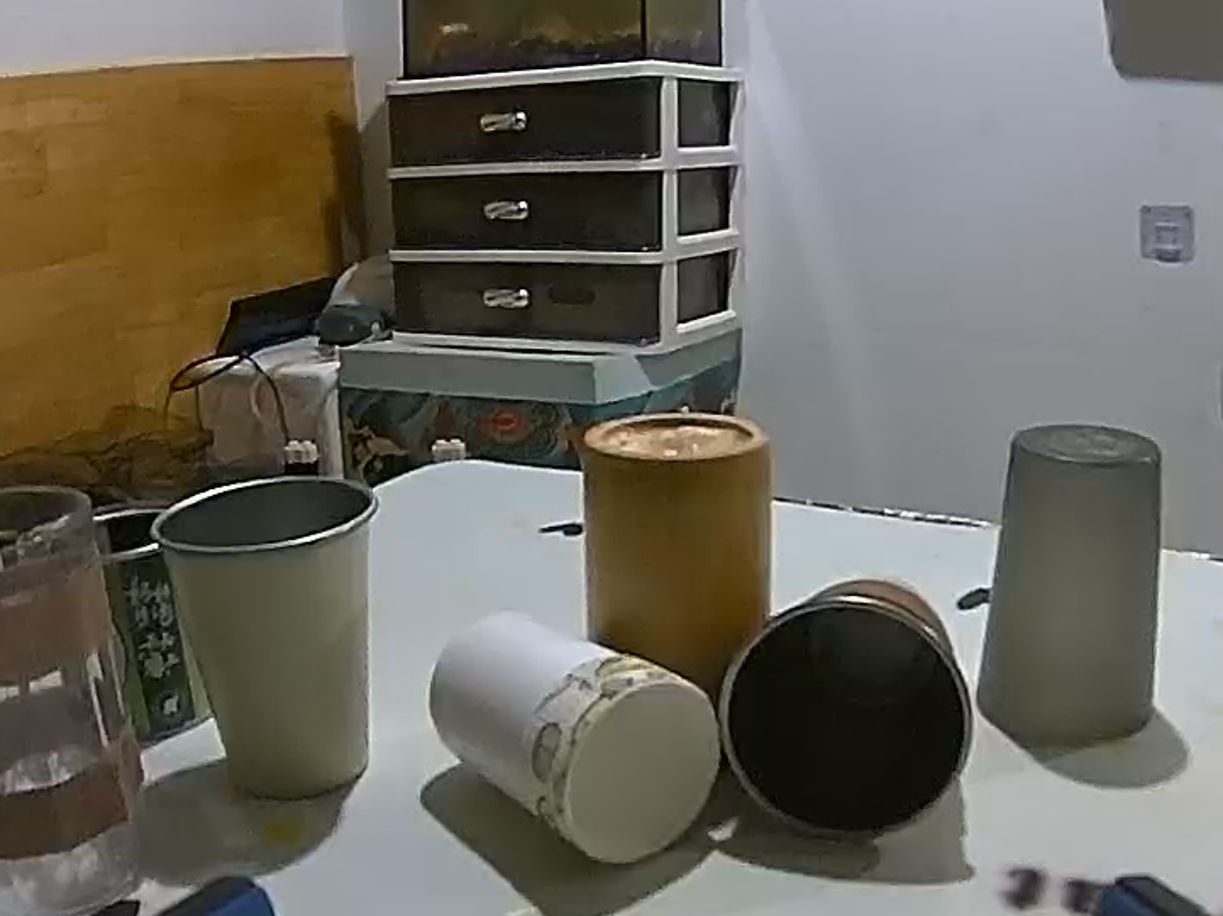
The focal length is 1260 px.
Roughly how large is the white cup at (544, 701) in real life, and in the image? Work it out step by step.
Physical size: about 10.8 cm
Edge pixels: (455, 638), (701, 813)
Size in pixels = sqrt((701 - 455)^2 + (813 - 638)^2) = 302 px
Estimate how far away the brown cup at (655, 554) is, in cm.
46.1
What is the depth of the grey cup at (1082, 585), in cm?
50.7
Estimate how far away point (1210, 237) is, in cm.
115.3
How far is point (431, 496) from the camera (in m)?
0.81
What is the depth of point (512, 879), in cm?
40.7
